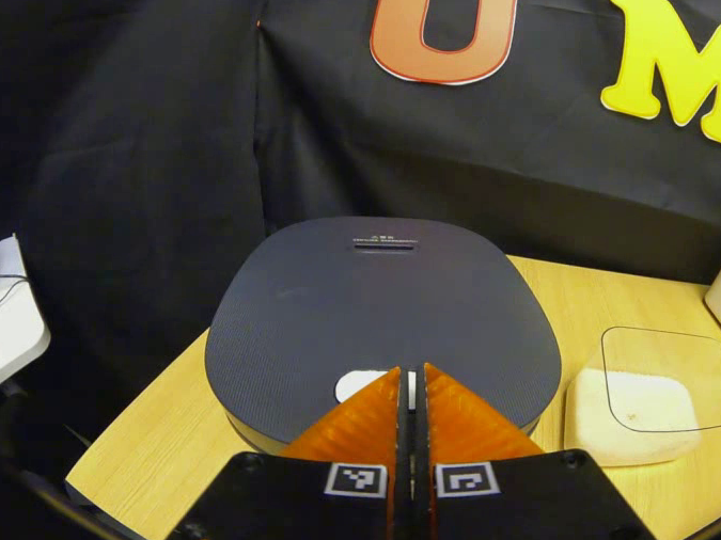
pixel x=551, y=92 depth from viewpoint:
403 mm
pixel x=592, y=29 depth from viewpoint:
303 mm
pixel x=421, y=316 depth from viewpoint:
186 mm
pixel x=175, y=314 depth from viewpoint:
810 mm
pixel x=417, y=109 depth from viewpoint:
515 mm
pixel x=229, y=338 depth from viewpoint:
173 mm
